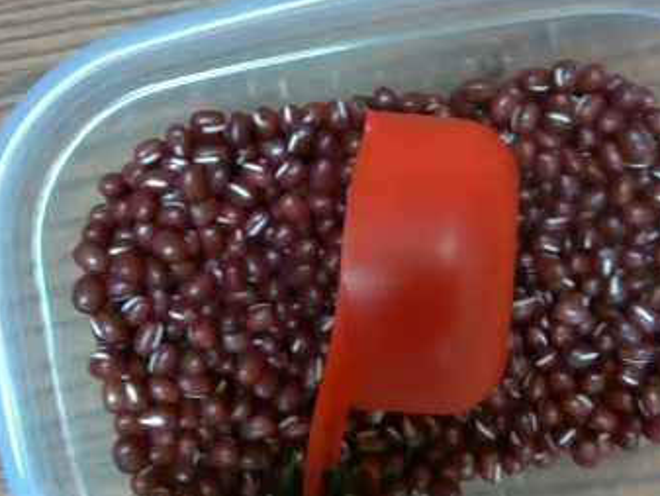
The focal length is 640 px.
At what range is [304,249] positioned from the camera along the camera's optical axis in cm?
14.5

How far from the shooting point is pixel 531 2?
0.117 m

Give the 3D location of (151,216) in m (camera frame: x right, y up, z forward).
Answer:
(-0.040, 0.007, 0.142)

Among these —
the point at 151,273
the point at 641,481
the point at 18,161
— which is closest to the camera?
the point at 18,161

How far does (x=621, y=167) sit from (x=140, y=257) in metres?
0.111

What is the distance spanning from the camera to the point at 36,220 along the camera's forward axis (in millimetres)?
114

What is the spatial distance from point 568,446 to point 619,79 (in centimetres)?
8.5

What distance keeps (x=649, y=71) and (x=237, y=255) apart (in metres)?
0.131

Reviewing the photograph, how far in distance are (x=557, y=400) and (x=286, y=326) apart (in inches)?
2.58

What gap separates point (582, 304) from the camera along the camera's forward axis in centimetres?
14.7

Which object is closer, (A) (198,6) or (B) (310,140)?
(B) (310,140)

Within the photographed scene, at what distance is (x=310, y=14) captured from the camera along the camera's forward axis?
0.369 ft

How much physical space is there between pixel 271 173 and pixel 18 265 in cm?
5.7

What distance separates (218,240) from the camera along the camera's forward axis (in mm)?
144

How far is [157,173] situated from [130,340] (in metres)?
0.038

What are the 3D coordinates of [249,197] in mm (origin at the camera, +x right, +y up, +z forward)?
(-18, 11, 145)

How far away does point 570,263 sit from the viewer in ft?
0.488

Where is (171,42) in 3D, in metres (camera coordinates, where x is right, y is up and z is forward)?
(-0.027, 0.035, 0.110)

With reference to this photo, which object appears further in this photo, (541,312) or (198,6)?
(198,6)

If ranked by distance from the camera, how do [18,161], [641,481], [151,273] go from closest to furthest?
[18,161] → [151,273] → [641,481]

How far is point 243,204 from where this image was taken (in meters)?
0.144

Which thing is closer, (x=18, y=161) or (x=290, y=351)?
(x=18, y=161)

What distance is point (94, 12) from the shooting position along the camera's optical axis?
7.25 inches
